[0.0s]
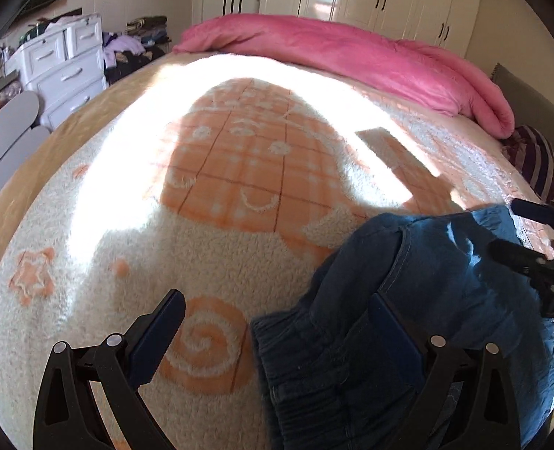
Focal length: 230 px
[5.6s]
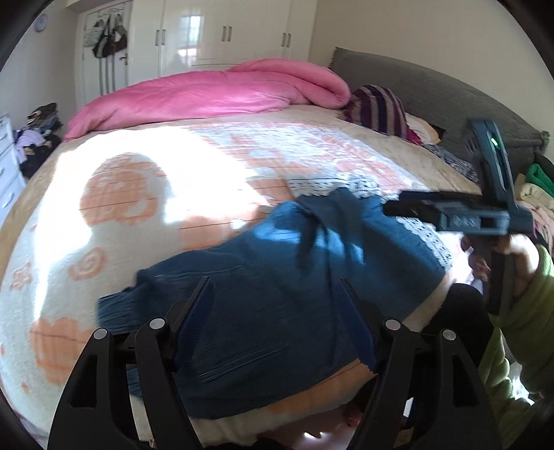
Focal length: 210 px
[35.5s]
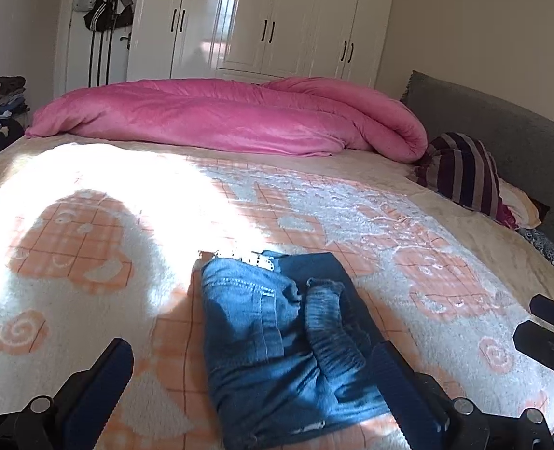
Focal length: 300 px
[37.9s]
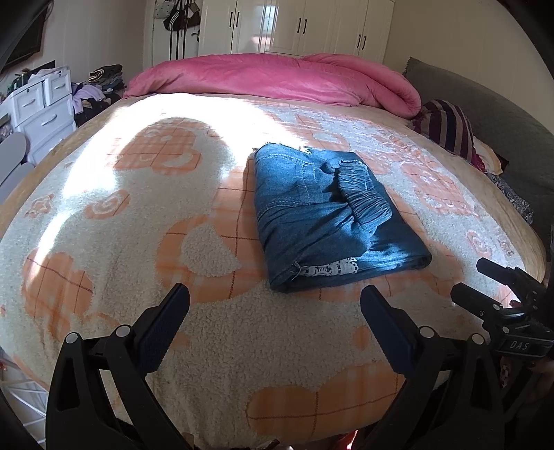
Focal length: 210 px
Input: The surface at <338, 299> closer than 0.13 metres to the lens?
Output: No
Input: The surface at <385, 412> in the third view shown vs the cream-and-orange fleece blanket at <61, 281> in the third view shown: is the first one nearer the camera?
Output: Yes
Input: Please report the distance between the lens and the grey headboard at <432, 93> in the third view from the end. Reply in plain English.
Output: Looks like 0.960 metres.
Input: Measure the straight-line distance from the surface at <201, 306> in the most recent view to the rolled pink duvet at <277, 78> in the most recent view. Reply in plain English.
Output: About 0.843 metres apart.
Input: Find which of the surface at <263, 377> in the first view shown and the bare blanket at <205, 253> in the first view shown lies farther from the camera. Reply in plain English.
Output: The bare blanket at <205, 253> in the first view shown is deeper.
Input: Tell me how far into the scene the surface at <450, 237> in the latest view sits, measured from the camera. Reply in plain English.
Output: It's about 0.258 metres away.
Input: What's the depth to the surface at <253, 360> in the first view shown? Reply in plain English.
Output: The camera is 0.109 metres from the surface at <253, 360> in the first view shown.
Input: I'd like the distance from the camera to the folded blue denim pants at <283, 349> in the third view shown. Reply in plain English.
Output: Maybe 0.220 metres.
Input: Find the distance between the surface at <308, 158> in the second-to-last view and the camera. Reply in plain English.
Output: 0.962 metres or so.
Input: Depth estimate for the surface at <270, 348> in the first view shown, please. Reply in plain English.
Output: The depth is 0.110 metres.
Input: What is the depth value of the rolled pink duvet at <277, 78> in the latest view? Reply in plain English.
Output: Looks like 0.686 metres.
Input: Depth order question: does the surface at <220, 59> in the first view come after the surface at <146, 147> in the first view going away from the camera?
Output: Yes
